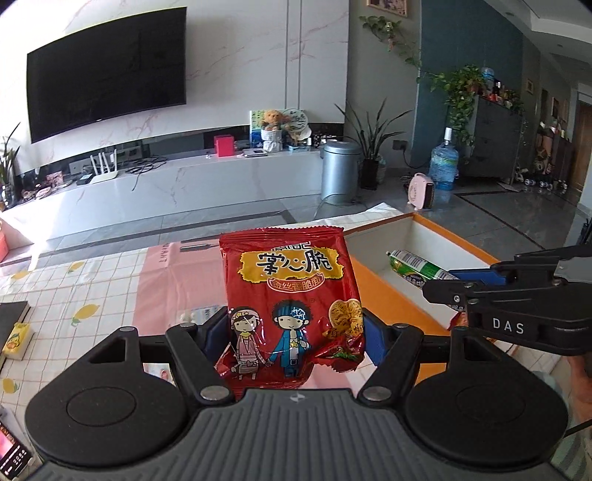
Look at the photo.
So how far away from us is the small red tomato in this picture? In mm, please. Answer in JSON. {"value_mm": null}
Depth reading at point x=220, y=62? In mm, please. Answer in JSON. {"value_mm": 1452}
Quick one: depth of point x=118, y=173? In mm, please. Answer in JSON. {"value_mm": 1462}
